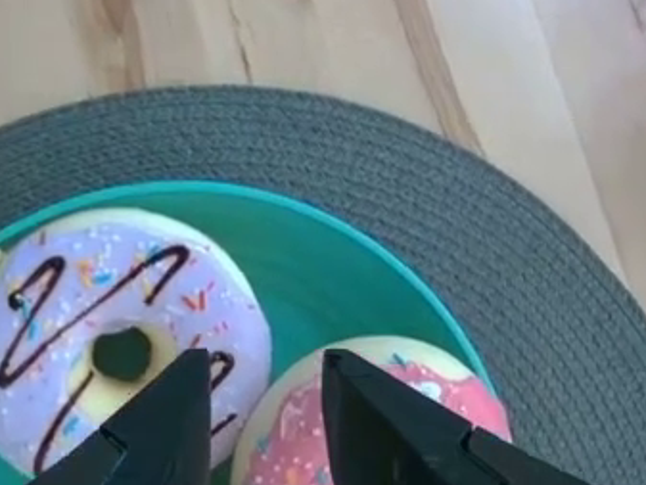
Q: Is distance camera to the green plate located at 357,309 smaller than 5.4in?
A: no
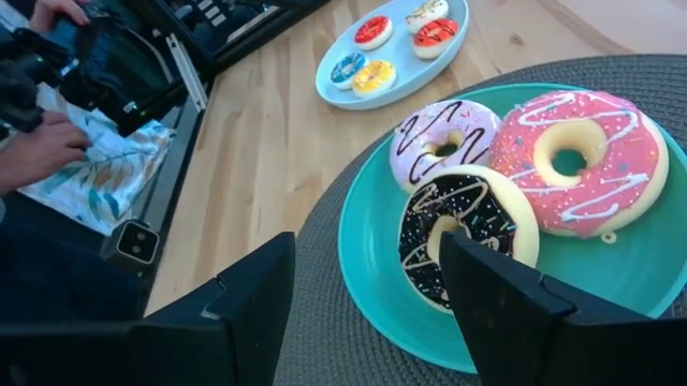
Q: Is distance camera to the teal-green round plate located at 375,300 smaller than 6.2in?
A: no
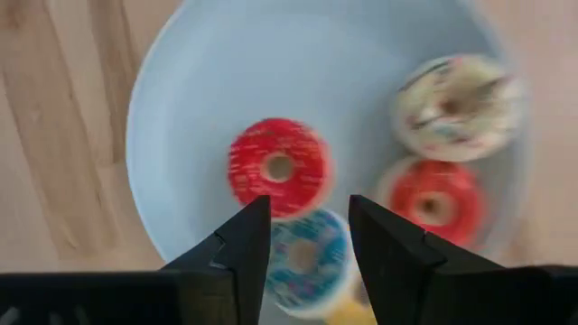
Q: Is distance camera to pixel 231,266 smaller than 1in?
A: no
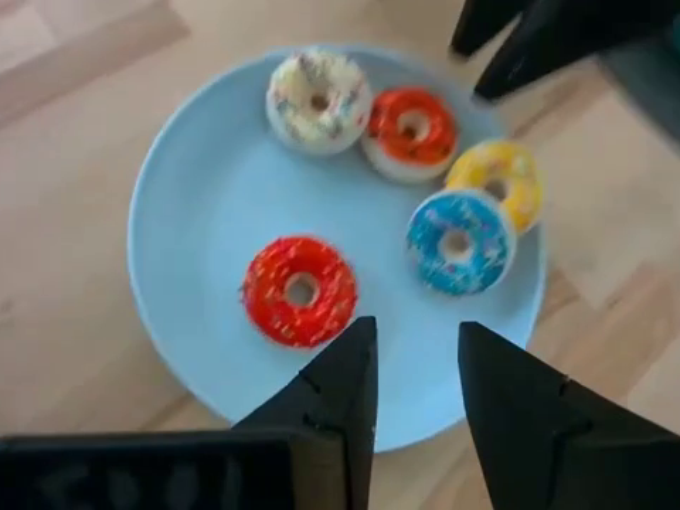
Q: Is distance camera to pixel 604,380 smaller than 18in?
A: yes
